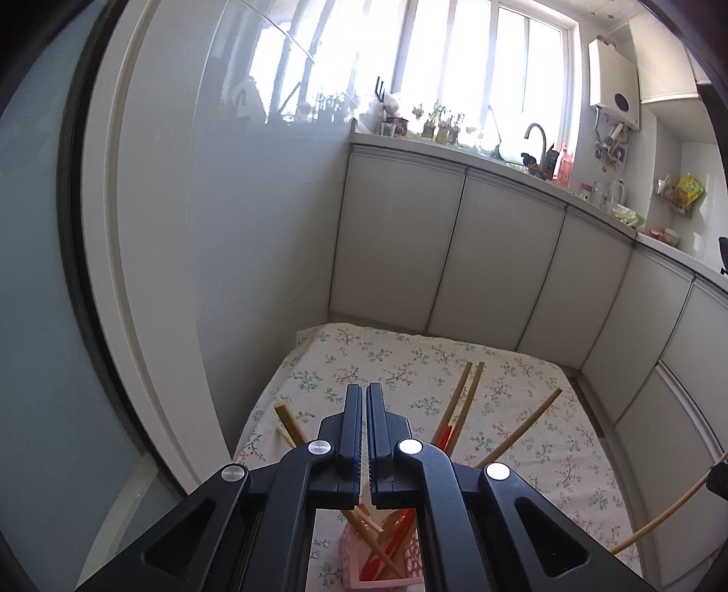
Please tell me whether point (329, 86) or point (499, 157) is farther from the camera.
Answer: point (499, 157)
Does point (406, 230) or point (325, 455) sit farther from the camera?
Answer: point (406, 230)
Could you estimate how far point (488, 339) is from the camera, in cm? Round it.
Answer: 106cm
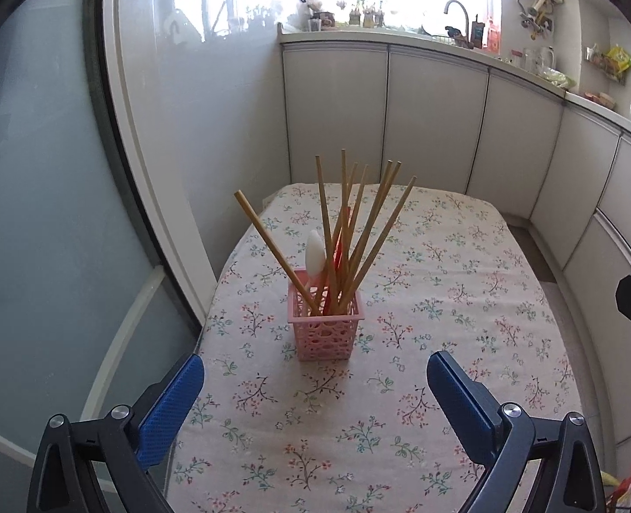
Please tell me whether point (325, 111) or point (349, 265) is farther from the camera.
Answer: point (325, 111)
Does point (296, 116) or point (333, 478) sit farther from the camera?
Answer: point (296, 116)
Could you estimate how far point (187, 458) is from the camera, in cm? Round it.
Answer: 22cm
